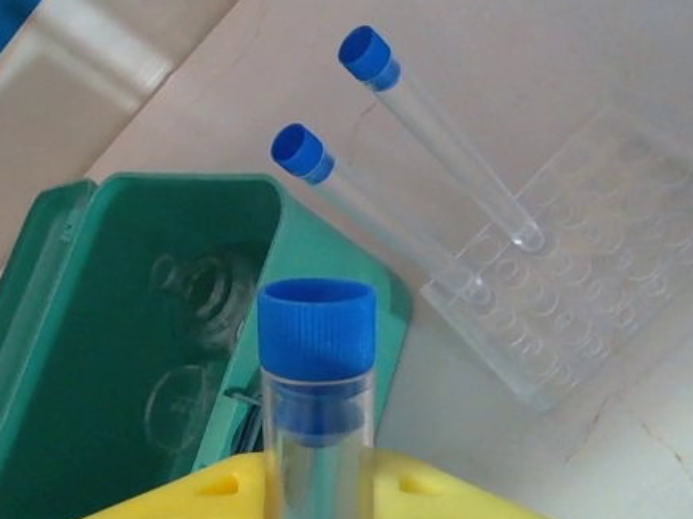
Prompt: The blue cap seen at (366, 54), length end to end?
Response: approximately 0.023 meters

Prompt: Ignore everything else; how wide is the blue cap seen at (366, 54)?
Response: approximately 0.015 meters

Prompt: Camera-to-blue cap seen at (366, 54) range?
Response: approximately 0.202 meters

